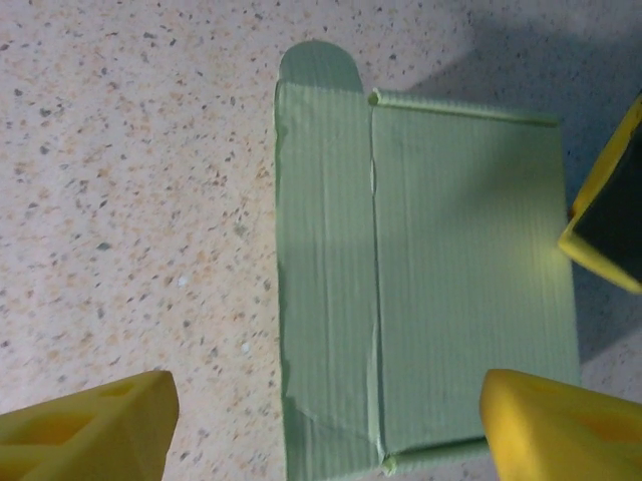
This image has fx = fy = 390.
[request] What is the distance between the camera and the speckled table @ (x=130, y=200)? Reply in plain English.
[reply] 17.4 centimetres from the camera.
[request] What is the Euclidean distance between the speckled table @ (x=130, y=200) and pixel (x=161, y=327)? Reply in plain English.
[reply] Estimated: 5.8 centimetres.
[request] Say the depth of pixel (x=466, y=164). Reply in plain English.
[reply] Close to 16.8 centimetres.
